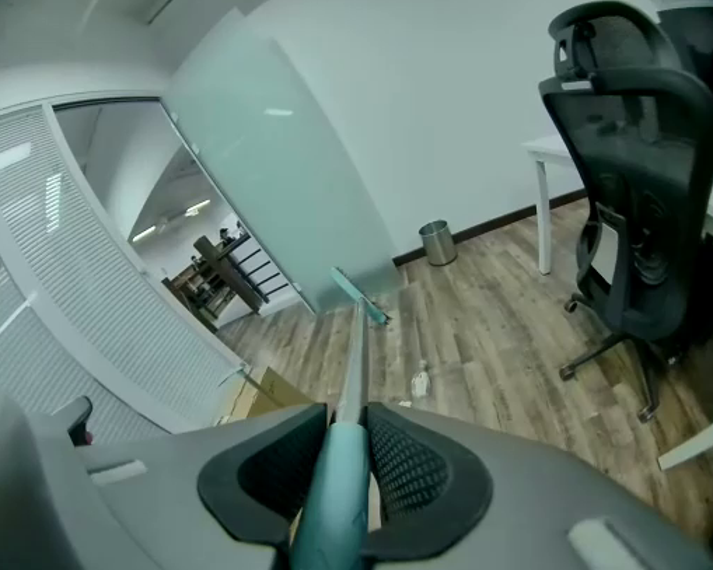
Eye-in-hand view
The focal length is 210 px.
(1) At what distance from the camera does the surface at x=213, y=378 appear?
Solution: It's about 0.903 meters away.
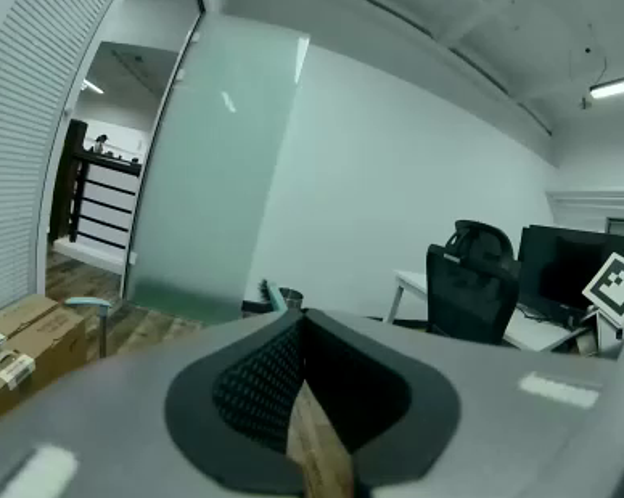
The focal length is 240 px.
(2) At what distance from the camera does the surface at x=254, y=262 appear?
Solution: It's about 2.057 meters away.
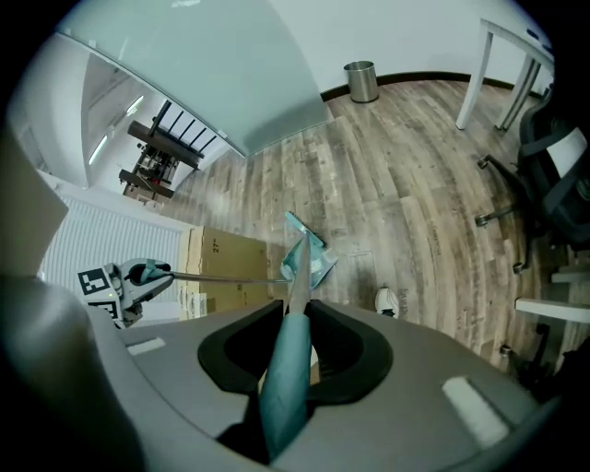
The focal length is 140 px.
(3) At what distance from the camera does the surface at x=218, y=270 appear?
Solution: It's about 0.559 meters away.
